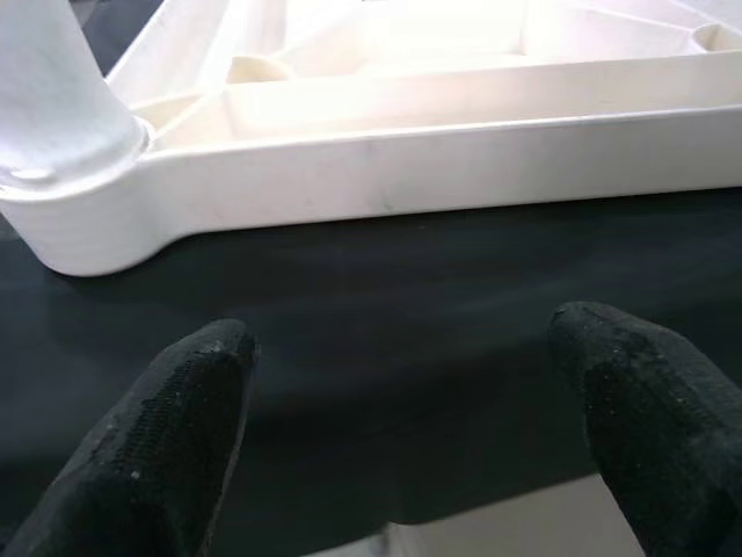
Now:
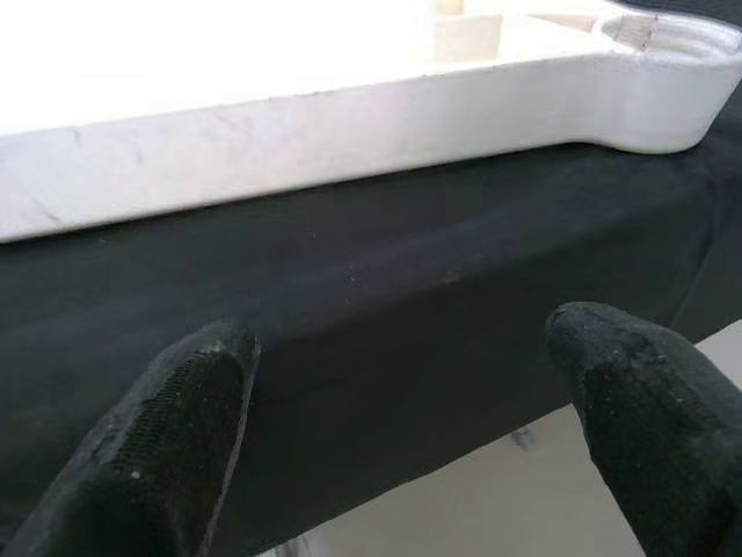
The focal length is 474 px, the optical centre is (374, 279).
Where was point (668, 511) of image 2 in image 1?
on the gripper
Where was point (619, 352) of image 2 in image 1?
on the gripper
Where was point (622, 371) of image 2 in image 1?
on the gripper
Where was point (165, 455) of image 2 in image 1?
on the gripper
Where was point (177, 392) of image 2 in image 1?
on the gripper
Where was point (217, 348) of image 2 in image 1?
on the gripper
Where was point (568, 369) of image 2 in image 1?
on the gripper
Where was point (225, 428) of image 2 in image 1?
on the gripper
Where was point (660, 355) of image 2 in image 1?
on the gripper
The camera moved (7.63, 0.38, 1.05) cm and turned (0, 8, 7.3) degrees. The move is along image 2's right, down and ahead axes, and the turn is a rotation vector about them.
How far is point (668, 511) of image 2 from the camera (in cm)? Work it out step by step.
Match in image 1: it moves with the camera, so can't triangulate
Estimated depth ≈ 6.5 cm
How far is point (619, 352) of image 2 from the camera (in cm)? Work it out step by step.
Match in image 1: it moves with the camera, so can't triangulate
Estimated depth ≈ 7.7 cm
